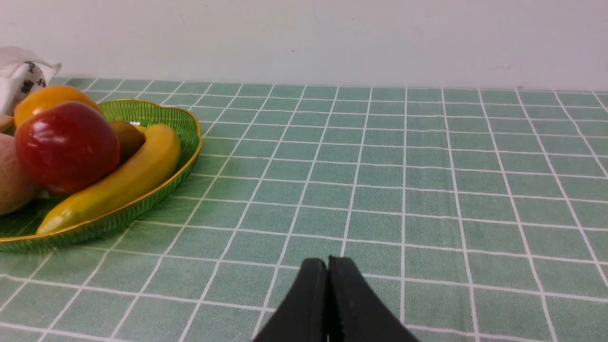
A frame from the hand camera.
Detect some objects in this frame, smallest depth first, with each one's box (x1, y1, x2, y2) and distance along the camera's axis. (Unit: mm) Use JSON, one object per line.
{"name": "red apple", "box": [15, 101, 120, 195], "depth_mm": 357}
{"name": "pink fruit", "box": [0, 134, 40, 215], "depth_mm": 374}
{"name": "green tray", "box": [0, 99, 203, 253], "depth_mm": 385}
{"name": "yellow banana", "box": [37, 124, 181, 235], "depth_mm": 409}
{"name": "orange fruit", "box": [13, 85, 103, 128], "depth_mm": 433}
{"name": "brown kiwi", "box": [110, 121, 145, 164], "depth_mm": 437}
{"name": "white patterned cloth", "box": [0, 46, 62, 116], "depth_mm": 524}

